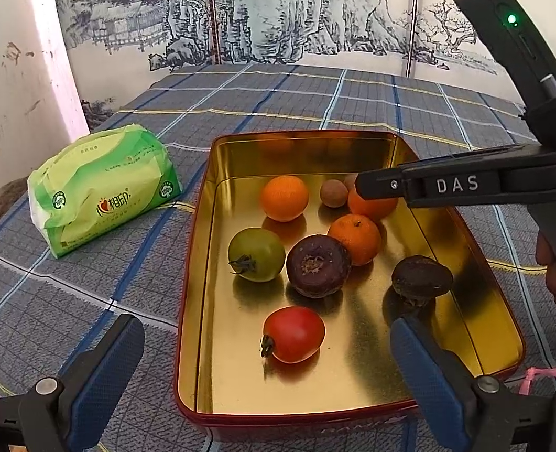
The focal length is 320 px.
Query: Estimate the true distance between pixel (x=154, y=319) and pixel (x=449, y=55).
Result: 850 mm or so.
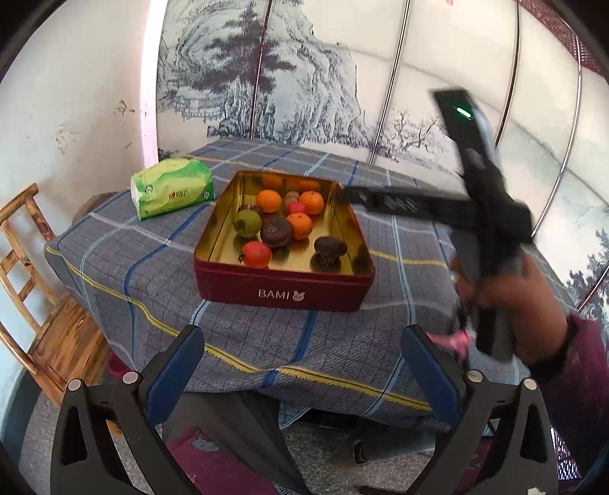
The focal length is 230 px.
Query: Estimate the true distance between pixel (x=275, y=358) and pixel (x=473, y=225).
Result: 186 mm or so.
